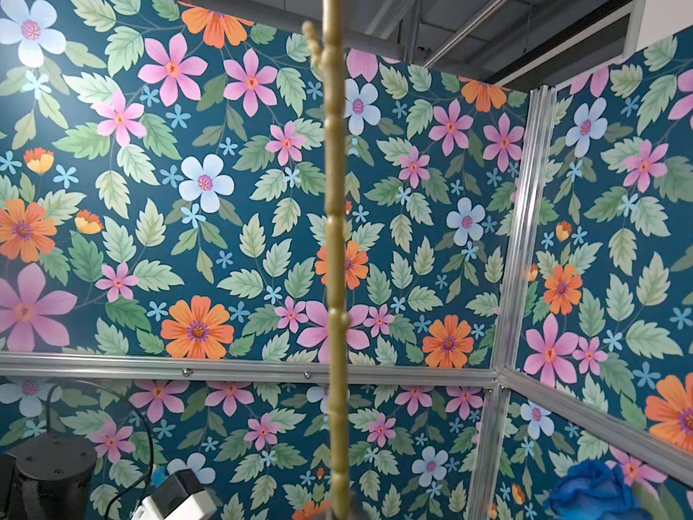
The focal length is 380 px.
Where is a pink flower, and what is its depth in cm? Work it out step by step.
Location: (24, 311)
Opposite edges: (18, 351), (33, 263)
Size in pixels = sqrt((33 - 18)^2 + (351 - 263)^2) = 89 px
Physical size ≈ 13.6 cm
Distance = focal length * physical size / size in pixels = 380 * 13.6 / 89 = 58.1 cm
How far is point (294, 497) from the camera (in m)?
0.797
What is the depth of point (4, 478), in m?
0.316
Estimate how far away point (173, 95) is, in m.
0.631
